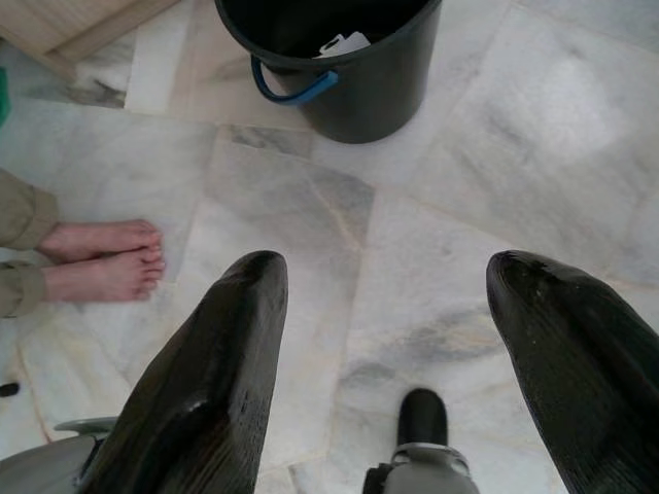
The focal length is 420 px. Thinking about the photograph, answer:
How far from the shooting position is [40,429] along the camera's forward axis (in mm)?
789

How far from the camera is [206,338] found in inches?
2.46

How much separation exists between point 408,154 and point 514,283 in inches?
26.11

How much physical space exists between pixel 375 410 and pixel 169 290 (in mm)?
424

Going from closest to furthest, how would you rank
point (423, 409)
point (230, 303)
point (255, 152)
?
1. point (230, 303)
2. point (423, 409)
3. point (255, 152)

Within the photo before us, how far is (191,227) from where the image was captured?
2.591 feet

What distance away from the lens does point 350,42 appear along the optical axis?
73.9cm

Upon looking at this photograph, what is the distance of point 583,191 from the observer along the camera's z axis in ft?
2.17

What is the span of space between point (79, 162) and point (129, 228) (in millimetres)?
246

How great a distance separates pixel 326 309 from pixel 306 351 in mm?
77

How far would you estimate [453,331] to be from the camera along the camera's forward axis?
653 mm

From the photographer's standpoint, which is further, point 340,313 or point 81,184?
point 81,184

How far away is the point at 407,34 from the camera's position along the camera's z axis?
445 mm

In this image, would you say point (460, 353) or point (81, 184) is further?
point (81, 184)

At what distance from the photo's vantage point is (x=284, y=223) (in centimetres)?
74.6

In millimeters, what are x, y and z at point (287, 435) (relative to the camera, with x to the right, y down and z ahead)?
(-67, 310, 675)

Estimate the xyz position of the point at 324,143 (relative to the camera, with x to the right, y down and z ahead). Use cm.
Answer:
(-0.8, -18.1, 75.6)

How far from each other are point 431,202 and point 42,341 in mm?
791

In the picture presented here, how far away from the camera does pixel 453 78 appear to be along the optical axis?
728 mm

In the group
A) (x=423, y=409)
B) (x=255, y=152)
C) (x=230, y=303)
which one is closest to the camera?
(x=230, y=303)

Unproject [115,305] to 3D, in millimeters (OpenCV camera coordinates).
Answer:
(-407, 117, 798)

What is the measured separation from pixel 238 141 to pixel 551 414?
2.582 feet
